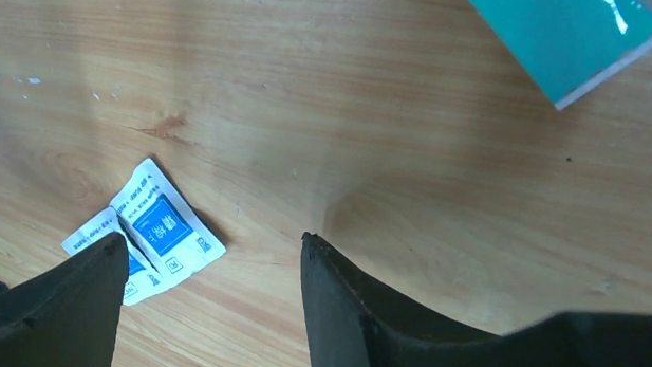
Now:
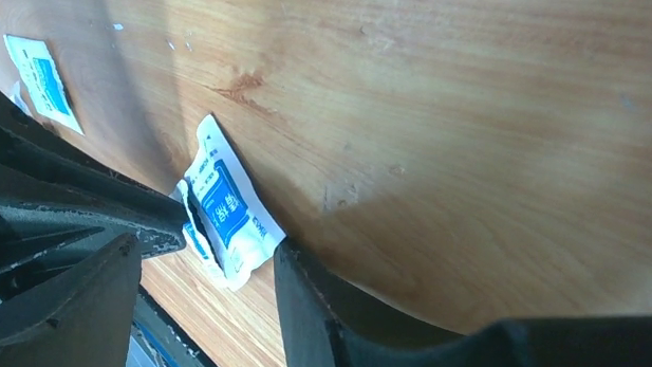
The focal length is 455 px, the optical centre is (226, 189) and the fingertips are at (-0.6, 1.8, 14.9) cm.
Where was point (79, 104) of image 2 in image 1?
out of view
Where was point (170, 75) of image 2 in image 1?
[93, 120]
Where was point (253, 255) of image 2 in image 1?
[193, 261]
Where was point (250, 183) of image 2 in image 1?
[186, 203]
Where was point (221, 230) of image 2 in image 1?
[157, 245]
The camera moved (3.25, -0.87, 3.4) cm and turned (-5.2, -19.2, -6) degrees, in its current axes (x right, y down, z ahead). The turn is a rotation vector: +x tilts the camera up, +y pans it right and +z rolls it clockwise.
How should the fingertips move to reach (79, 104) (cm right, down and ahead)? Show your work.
Match in image 1: out of view, so can't triangulate
Estimated depth ≈ 26.2 cm
Right of the camera = (x − centre x) × depth ÷ focal length = (79 − 226) × 26.2 ÷ 455 = -8.5 cm
Down from the camera = (y − centre y) × depth ÷ focal length = (104 − 189) × 26.2 ÷ 455 = -4.9 cm
From the fingertips = (right, down, depth) − fingertips = (-8.5, -4.9, 26.2) − (-0.6, 1.8, 14.9) = (-7.9, -6.7, 11.3) cm
Is that point where the fingertips would close? no
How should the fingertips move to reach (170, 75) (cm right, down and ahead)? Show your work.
Match in image 1: (93, 120)
Lens distortion: small
With the camera's turn undone = (93, 120) rotated by (5.2, 19.2, 6) degrees = (258, 75)
Shift in x = 258 − 170 = 88 px
Pixels from centre = 258 − 226 = 32 px
Depth = (focal length × move right − pixels from centre × move ahead) ÷ shift = (455 × 3.25 − 32 × 3.4) ÷ 88 = (1478.75 − 108.8) ÷ 88 = 1369.95 ÷ 88 = 15.6 cm
Right of the camera = (x − centre x) × depth ÷ focal length = (170 − 226) × 15.6 ÷ 455 = -1.9 cm
Down from the camera = (y − centre y) × depth ÷ focal length = (75 − 189) × 15.6 ÷ 455 = -3.9 cm
From the fingertips = (right, down, depth) − fingertips = (-1.9, -3.9, 15.6) − (-0.6, 1.8, 14.9) = (-1.3, -5.7, 0.7) cm
Is that point where the fingertips would close? no
